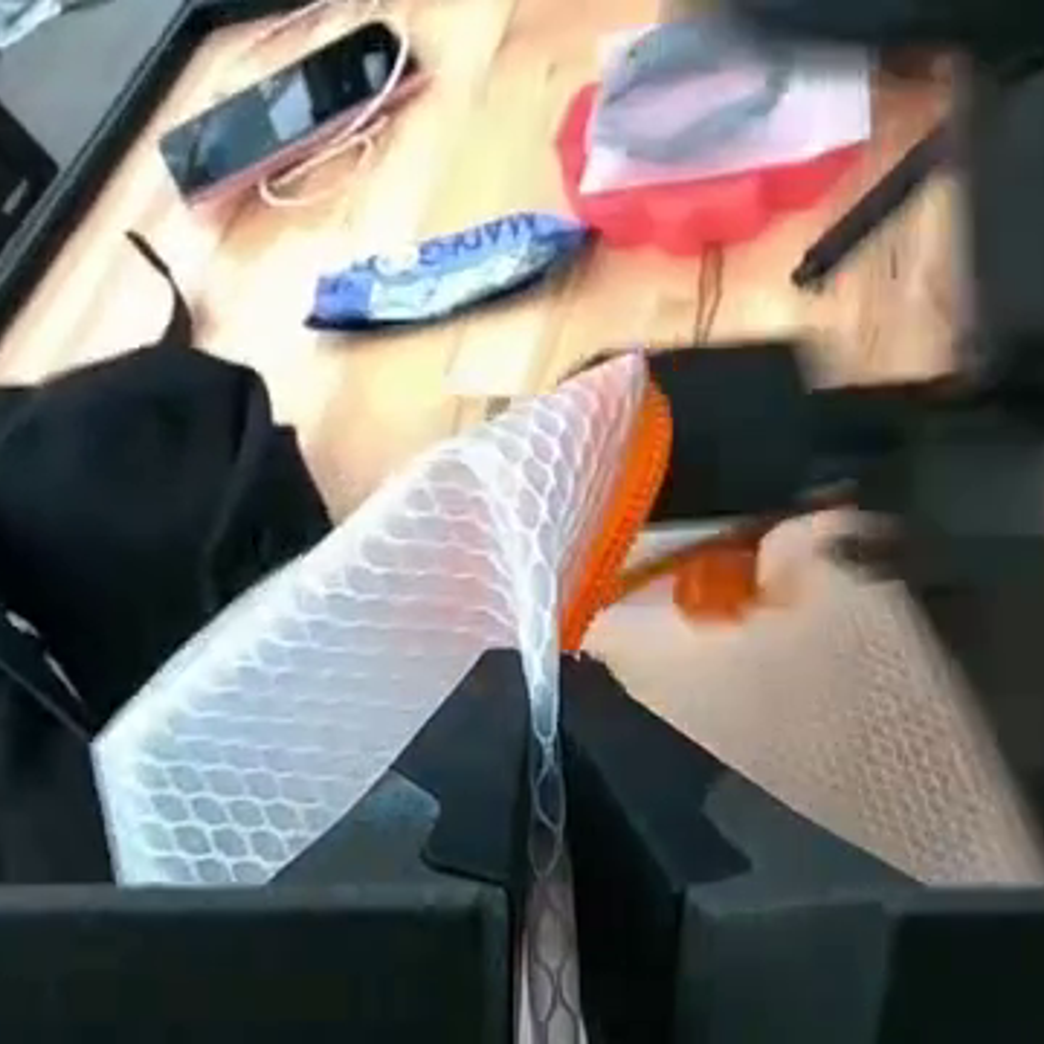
**What's the camera's distance to the blue wrapper at (404,288)?**
16.3 inches

